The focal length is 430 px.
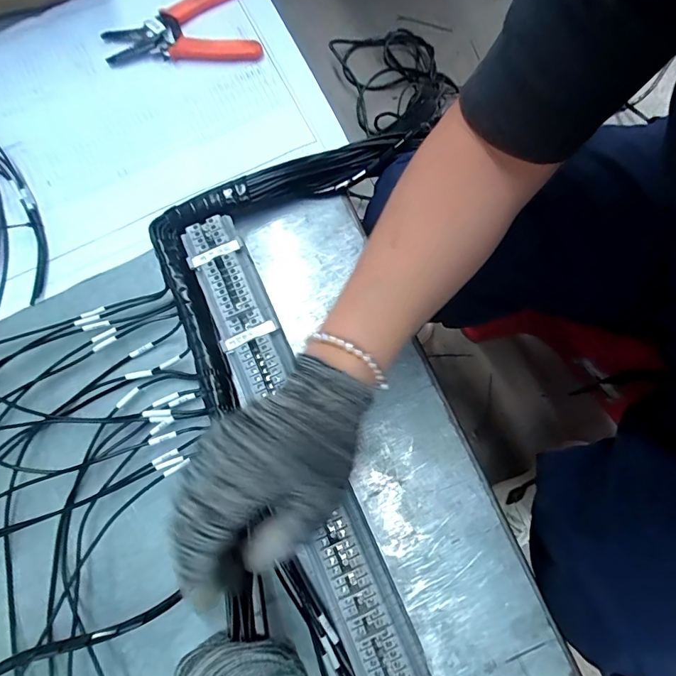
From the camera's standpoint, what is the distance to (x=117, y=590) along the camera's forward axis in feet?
1.102

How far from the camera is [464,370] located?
2.662 ft

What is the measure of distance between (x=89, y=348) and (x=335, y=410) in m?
0.241

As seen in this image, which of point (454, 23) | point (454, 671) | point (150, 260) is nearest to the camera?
point (454, 671)

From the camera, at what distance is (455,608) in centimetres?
31.9

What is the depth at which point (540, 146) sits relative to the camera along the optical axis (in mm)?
267

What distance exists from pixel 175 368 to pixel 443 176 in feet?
0.837

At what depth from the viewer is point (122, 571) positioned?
33.9cm

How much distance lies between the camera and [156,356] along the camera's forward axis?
0.373 metres

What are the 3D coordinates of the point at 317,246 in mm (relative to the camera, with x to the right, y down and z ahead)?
(-19, -83, 391)

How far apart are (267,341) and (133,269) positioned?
0.548ft

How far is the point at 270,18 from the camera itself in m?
0.492

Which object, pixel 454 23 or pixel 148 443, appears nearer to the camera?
pixel 148 443

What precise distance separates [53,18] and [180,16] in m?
0.149

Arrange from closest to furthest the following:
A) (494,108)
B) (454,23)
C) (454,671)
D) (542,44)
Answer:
(542,44) → (494,108) → (454,671) → (454,23)

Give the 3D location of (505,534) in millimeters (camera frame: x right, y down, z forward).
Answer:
(129, 151, 329)

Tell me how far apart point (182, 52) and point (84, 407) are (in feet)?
1.200

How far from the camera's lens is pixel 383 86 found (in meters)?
0.967

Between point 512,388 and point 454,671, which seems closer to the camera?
point 454,671

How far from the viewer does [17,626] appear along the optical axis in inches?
13.06

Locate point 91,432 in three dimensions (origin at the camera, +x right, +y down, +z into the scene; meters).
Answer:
(-0.197, 0.076, 0.353)

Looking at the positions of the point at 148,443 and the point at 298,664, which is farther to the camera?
the point at 148,443

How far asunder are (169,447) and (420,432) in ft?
0.652
